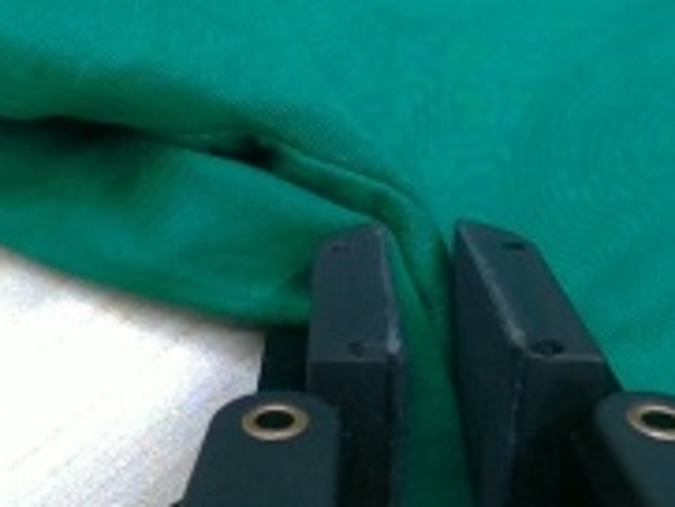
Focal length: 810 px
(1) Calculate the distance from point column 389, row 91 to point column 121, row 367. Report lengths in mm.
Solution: 54 mm
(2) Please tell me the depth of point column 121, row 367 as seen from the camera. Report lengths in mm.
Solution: That's 109 mm.
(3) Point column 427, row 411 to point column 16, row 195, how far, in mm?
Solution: About 56 mm.
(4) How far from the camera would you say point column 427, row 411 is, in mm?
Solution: Roughly 90 mm from the viewpoint.
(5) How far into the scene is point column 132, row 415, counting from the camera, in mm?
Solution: That's 105 mm.
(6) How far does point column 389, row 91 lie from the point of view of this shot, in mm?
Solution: The depth is 118 mm.
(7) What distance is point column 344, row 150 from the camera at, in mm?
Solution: Estimated at 104 mm.
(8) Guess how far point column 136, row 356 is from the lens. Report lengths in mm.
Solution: 110 mm, roughly.
